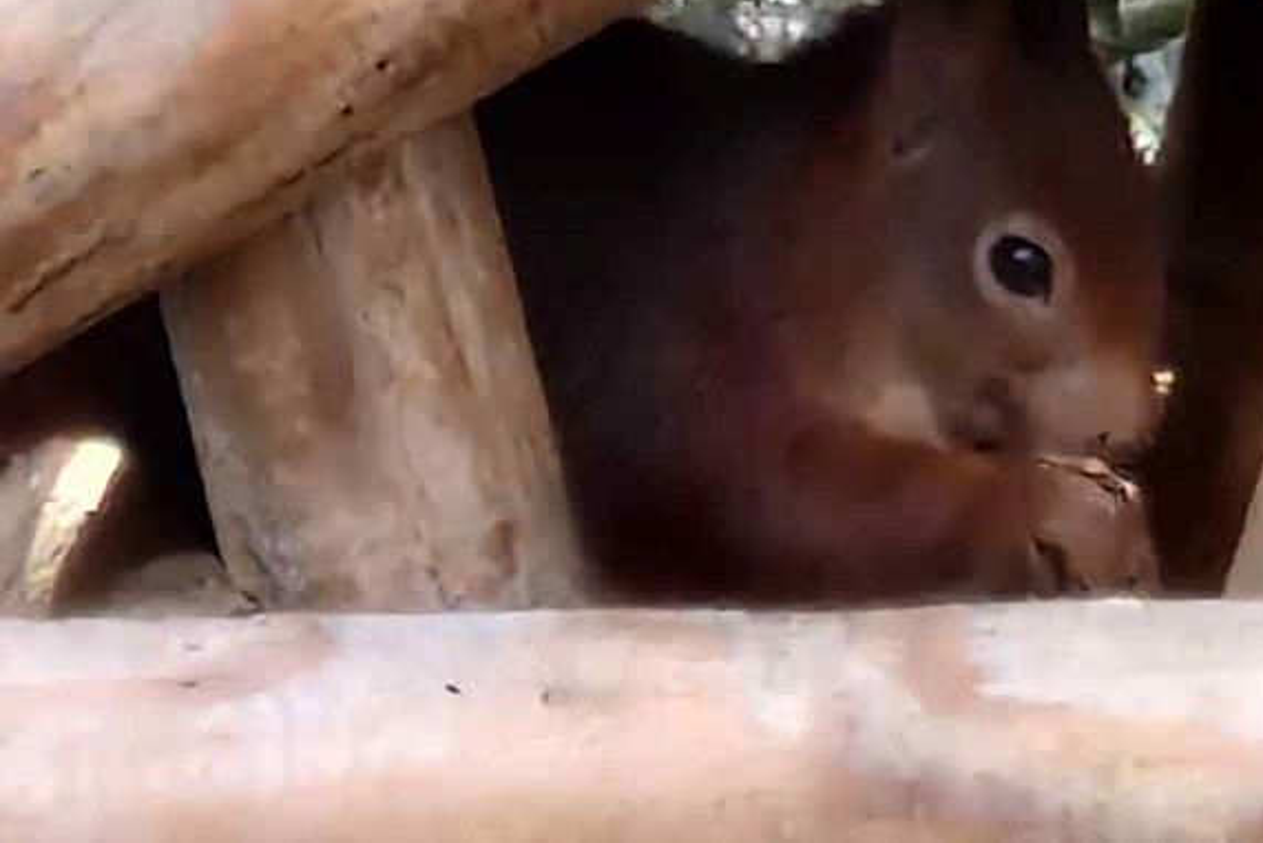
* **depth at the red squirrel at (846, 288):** 60.0 cm
